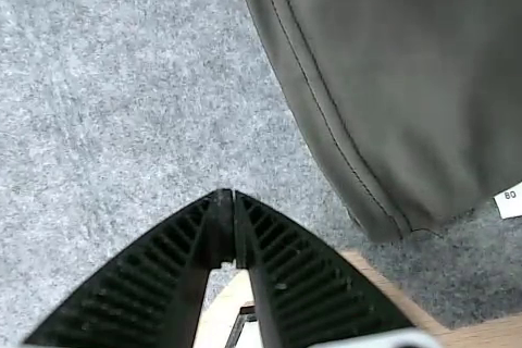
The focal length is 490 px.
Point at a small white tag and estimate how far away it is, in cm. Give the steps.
Location: (512, 197)
Edge pixels: (510, 188), (518, 216)
Size in the image = √((518 - 510)² + (216 - 188)²) = 29 px
True size ≈ 1.3 cm
Depth = focal length · true size / size in the image = 490 · 1.3 / 29 = 22.0 cm
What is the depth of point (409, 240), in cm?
23.7
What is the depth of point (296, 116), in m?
0.23
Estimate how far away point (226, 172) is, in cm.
23.8
